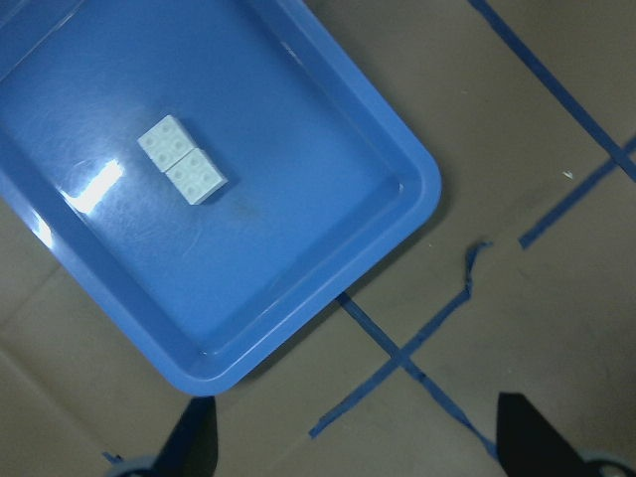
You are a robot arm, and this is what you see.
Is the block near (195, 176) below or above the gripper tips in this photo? above
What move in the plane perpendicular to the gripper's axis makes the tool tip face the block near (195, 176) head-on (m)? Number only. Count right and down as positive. -0.109, -0.088
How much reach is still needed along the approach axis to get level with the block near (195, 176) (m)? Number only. 0.205
